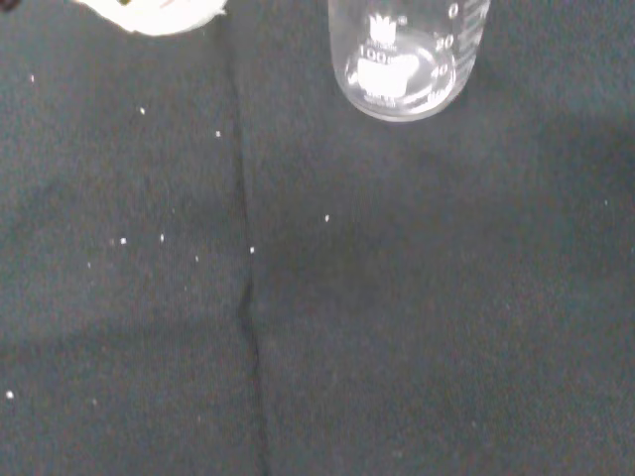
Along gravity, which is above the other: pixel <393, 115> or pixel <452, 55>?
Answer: pixel <452, 55>
